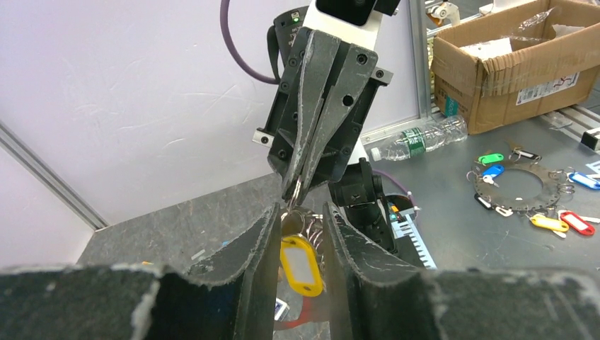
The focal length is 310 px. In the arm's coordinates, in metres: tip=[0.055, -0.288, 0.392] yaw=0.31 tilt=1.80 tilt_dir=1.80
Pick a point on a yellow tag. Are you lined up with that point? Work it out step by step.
Yellow tag: pixel (298, 254)
Going straight down, the gripper lands at: (315, 239)
Gap right in the image: about -0.011 m
Gap up in the image: about -0.003 m
Image right, in the arm's axes = (cos(yaw), sin(yaw)) = (cos(0.31), sin(0.31)) = (0.952, 0.305)
Image up, in the arm's axes = (-sin(yaw), cos(yaw)) = (-0.305, 0.952)
Move = gap right * image right + gap up * image up = -0.011 * (0.952, 0.305) + (-0.003) * (-0.305, 0.952) = (-0.010, -0.006) m
Target = tip + move = (0.055, -0.288) + (-0.010, -0.006) = (0.045, -0.294) m
Distance to move = sqrt((-0.010)^2 + (-0.006)^2) = 0.012 m
Lined up (within 0.02 m)? 0.012 < 0.02, so yes
